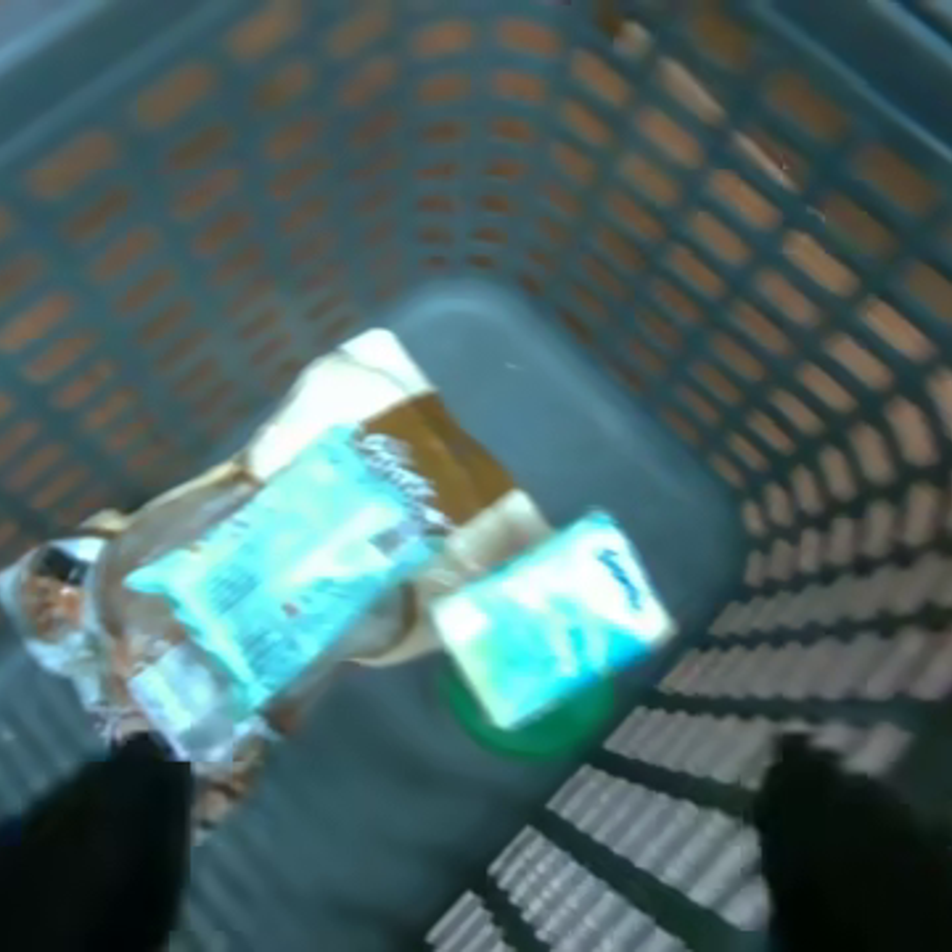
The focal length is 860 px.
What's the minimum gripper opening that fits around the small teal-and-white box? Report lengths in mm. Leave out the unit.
53
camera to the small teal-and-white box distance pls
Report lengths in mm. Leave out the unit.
306
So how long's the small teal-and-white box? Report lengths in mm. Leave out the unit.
78
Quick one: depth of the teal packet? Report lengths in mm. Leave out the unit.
363
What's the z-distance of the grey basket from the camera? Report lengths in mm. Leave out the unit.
301
